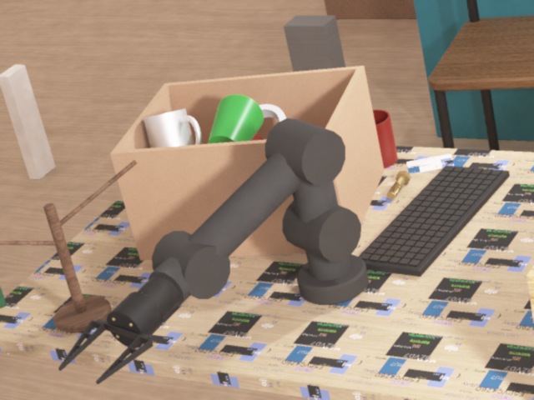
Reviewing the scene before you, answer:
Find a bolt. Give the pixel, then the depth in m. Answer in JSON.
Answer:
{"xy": [399, 183], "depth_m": 2.721}

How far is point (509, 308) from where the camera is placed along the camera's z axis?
2301 millimetres

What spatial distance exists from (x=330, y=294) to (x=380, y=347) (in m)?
0.164

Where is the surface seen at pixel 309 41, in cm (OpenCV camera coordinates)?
(13.3, -50.3, 467.3)

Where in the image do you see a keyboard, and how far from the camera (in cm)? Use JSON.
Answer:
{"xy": [432, 220], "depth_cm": 257.1}

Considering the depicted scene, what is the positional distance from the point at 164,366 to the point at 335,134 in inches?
18.20

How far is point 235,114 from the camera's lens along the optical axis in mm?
2631

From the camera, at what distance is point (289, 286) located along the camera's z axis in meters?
2.506

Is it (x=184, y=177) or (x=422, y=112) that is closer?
(x=184, y=177)

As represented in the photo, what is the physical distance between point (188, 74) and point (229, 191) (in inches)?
114.55

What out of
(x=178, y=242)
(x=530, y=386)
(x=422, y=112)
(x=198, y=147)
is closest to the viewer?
(x=530, y=386)

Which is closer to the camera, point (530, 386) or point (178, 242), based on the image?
point (530, 386)

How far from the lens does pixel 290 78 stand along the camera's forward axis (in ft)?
9.075

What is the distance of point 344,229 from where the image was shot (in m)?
2.385

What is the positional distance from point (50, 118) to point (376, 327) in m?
3.195

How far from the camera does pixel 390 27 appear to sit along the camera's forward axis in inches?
214.19

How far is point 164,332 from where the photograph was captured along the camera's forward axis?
2457 millimetres

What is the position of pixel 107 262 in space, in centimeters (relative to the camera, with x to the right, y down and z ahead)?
(-29.5, 11.5, 272.5)

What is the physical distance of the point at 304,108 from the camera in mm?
2789
